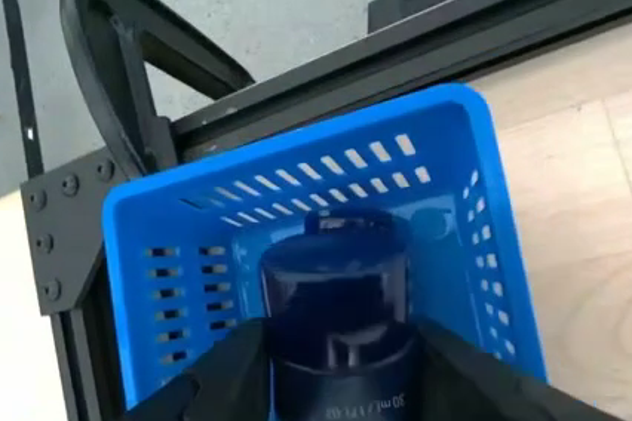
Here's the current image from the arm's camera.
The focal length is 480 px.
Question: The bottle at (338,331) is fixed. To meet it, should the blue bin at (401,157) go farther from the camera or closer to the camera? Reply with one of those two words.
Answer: Closer.

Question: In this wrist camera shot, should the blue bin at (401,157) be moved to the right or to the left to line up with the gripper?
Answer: Left.

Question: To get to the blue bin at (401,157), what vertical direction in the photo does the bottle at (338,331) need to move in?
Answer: Up.

